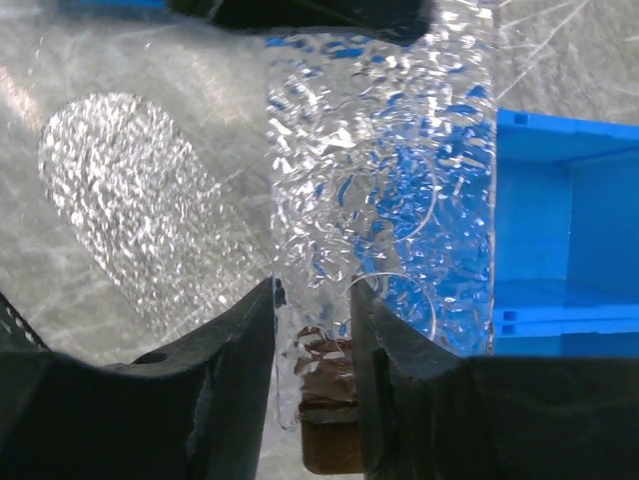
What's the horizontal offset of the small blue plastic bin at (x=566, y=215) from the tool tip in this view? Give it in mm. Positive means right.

+263

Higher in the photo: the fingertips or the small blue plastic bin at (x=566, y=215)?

the small blue plastic bin at (x=566, y=215)

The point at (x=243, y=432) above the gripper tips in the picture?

no

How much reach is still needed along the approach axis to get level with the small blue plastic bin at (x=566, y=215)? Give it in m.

0.21

